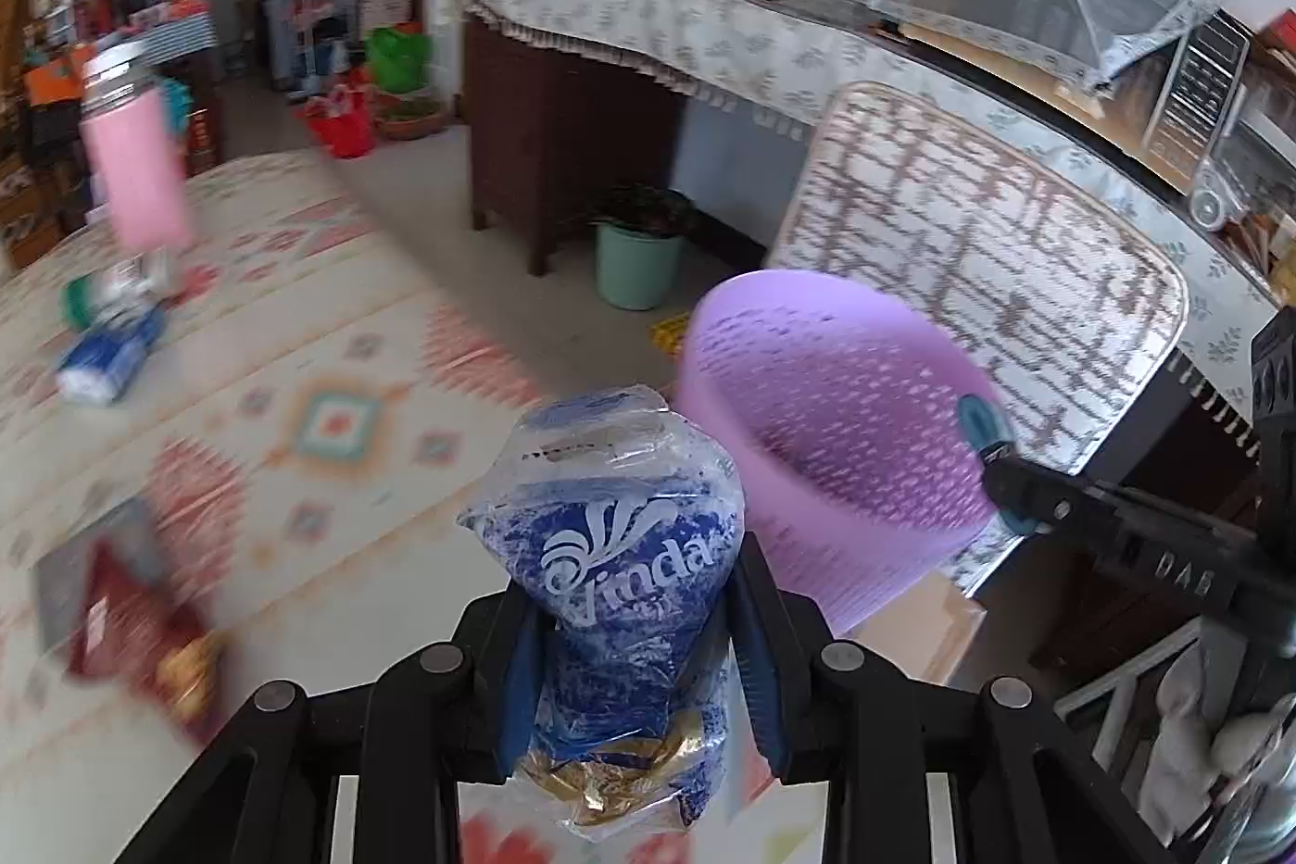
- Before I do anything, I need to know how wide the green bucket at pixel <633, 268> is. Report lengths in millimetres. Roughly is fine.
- 208 millimetres
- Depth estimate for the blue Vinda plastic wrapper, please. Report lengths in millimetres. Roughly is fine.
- 96 millimetres
